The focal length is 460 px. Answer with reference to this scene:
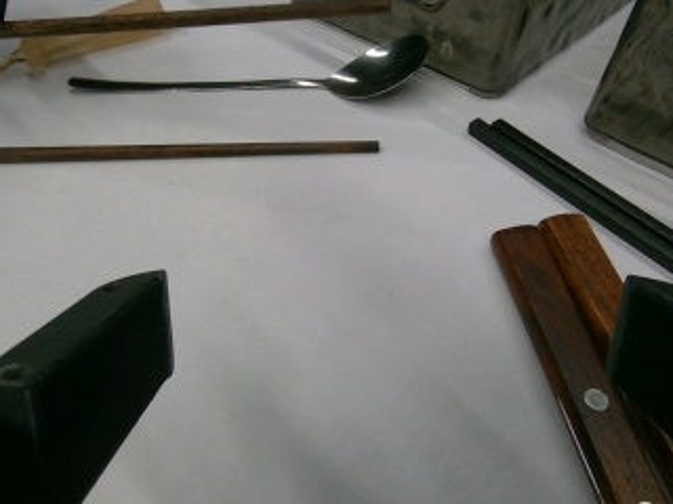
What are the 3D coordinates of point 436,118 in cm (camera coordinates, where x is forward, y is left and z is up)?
(20.3, -4.5, 6.0)

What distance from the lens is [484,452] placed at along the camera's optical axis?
0.384 feet

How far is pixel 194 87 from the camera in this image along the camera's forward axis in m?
0.230

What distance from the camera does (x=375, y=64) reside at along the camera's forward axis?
0.683ft

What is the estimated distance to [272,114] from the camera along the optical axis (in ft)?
0.699

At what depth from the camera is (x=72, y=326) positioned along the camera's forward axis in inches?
2.49

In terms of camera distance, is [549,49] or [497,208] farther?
[549,49]

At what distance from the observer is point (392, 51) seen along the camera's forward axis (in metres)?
0.208

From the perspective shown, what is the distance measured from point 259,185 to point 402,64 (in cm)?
8.7

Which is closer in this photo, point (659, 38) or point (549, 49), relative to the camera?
point (659, 38)

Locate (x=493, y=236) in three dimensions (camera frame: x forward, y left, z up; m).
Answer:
(0.152, -0.052, 0.005)

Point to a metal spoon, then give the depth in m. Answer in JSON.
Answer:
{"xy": [360, 66], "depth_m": 0.210}

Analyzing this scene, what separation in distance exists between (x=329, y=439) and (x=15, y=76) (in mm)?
261

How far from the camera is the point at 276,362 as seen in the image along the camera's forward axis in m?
0.137

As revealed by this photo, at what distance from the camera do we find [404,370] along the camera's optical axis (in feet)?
0.434

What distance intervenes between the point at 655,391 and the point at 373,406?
0.226 feet

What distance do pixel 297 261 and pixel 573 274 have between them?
3.48 inches
